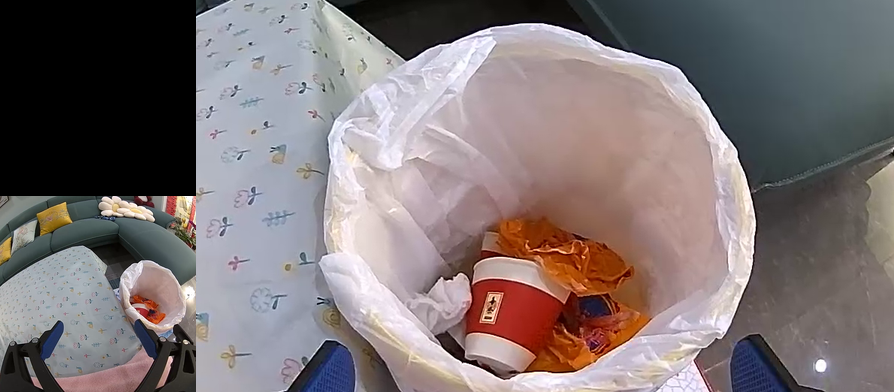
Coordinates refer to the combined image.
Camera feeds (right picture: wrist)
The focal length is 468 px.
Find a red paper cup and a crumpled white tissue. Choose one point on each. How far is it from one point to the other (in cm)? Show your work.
Red paper cup: pixel (509, 307), depth ≈ 36.2 cm
Crumpled white tissue: pixel (440, 297), depth ≈ 36.7 cm
Gap in the image plane ≈ 5.7 cm
Depth gap = 36.7 − 36.2 = 0.5 cm
Distance = √(gap in the image plane² + depth gap²) = √(5.7² + 0.5²) = 5.7 cm
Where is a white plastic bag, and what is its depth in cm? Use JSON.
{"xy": [421, 146], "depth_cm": 30.6}
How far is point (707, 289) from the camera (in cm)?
24.3
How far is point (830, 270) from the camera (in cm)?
75.7
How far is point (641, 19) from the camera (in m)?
0.559
